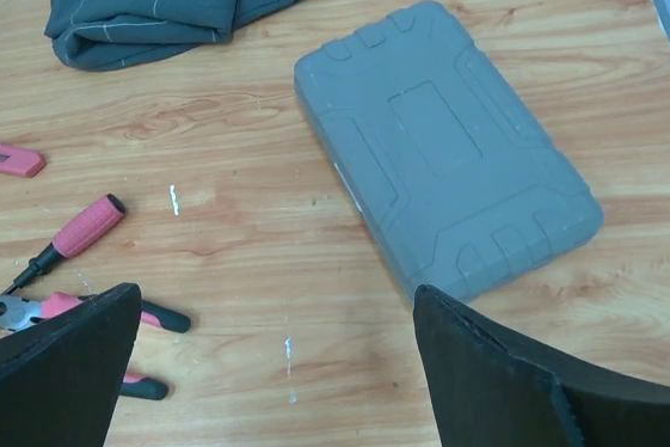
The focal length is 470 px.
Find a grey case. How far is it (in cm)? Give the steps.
Pixel: (469, 200)
Opposite edges: (354, 199), (523, 106)
Apparent span = √((523 − 354)² + (199 − 106)²) = 193 px
Physical span ≈ 12.0 cm
Depth = focal length × physical span / apparent span = 470 × 12.0 / 193 = 29.2 cm
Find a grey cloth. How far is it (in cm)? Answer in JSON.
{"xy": [127, 8], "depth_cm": 38.1}
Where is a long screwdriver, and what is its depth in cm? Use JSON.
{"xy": [105, 212], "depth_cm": 33.8}
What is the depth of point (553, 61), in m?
0.349
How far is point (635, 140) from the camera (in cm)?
31.9
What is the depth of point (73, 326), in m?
0.107
